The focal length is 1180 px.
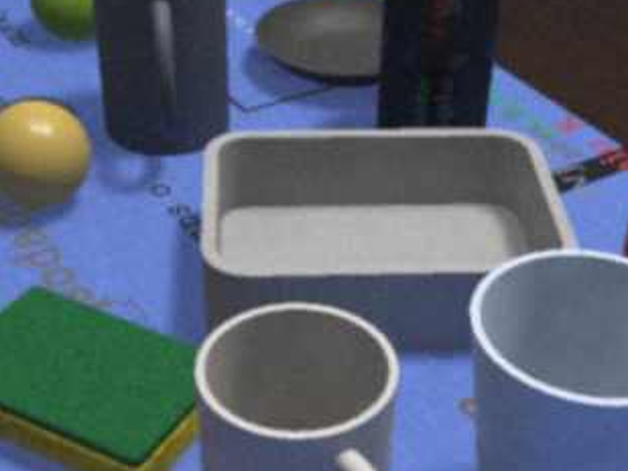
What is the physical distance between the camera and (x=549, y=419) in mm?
394

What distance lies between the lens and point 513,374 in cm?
39.4

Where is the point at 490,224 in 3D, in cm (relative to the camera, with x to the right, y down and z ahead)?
(9.6, -0.6, 64.1)

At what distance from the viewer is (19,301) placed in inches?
21.48

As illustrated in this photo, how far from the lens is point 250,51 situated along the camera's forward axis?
809 millimetres

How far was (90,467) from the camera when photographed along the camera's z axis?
1.584 ft

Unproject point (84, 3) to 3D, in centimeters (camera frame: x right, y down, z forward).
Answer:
(-14.8, -15.0, 78.2)

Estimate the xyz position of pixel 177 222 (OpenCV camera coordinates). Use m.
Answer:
(-0.073, -0.007, 0.643)

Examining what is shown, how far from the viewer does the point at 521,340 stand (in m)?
0.464

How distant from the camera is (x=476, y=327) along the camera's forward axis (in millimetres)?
414

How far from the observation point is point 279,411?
0.485 metres

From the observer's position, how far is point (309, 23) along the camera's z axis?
82.2 centimetres
